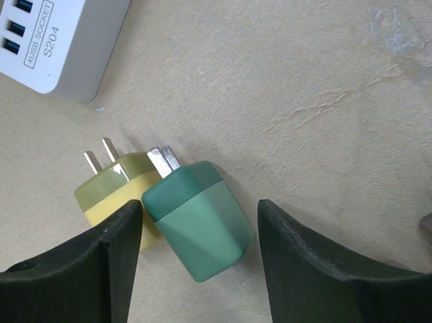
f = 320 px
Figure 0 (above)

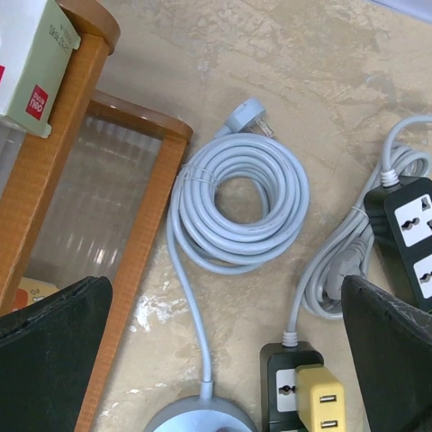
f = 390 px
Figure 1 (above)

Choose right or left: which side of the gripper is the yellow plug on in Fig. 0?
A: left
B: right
A: left
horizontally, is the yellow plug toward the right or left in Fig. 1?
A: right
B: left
A: right
